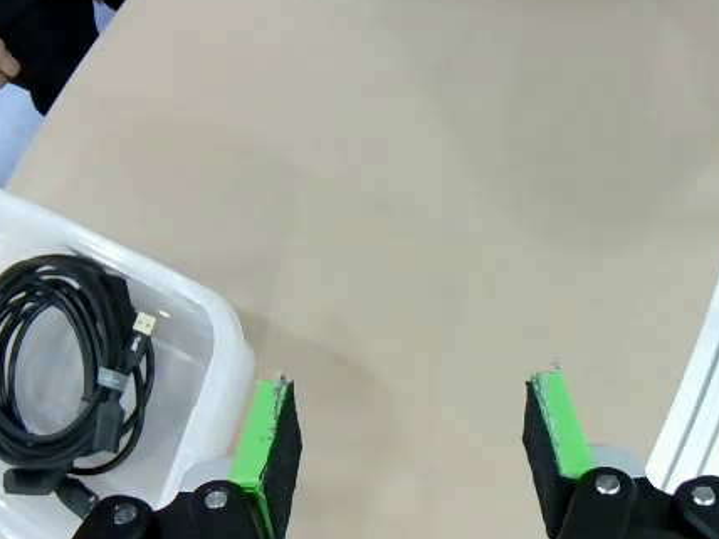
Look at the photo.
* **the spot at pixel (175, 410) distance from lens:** 43.3 centimetres
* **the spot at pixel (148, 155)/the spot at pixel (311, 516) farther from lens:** The spot at pixel (148, 155)
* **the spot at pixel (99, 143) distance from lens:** 50.9 centimetres
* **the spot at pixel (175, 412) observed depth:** 43.3 centimetres
